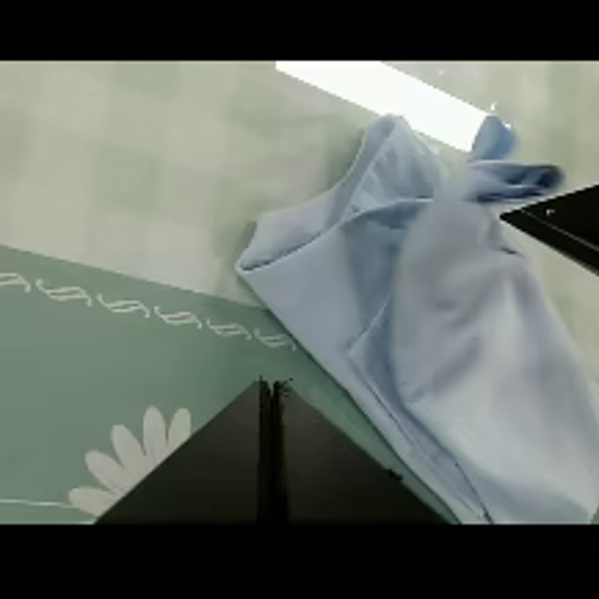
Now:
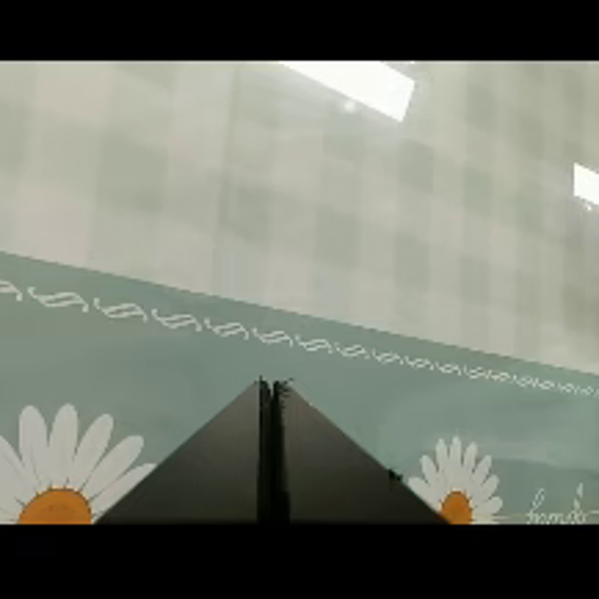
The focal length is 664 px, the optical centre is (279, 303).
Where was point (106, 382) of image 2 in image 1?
[218, 391]
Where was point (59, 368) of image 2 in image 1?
[181, 377]
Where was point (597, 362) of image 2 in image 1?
out of view
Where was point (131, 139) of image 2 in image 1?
[243, 186]
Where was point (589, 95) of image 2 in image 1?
out of view
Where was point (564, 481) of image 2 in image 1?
out of view
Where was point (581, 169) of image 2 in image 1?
out of view
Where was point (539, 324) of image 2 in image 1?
out of view
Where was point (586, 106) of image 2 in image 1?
out of view
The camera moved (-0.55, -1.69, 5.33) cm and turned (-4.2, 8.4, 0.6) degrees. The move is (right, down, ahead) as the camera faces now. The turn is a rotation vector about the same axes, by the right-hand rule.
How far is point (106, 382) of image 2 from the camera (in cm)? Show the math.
Same point in image 1: (218, 391)
Lens distortion: small
Without the rotation = (218, 391) rotated by (4.2, -8.4, -0.6) degrees = (119, 344)
Parallax in y = 344 − 382 = -38 px
Pixels from centre = 344 − 303 = 41 px
Depth = (focal length × move down − pixels from centre × move ahead) ÷ parallax = (664 × (-1.69) − 41 × 5.33) ÷ (-38) = (-1122.16 − 218.53) ÷ (-38) = -1340.69 ÷ (-38) = 35.3 cm
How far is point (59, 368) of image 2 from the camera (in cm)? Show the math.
Same point in image 1: (181, 377)
Lens distortion: small
Without the rotation = (181, 377) rotated by (4.2, -8.4, -0.6) degrees = (80, 331)
Parallax in y = 331 − 368 = -37 px
Pixels from centre = 331 − 303 = 28 px
Depth = (focal length × move down − pixels from centre × move ahead) ÷ parallax = (664 × (-1.69) − 28 × 5.33) ÷ (-37) = (-1122.16 − 149.24) ÷ (-37) = -1271.4 ÷ (-37) = 34.4 cm
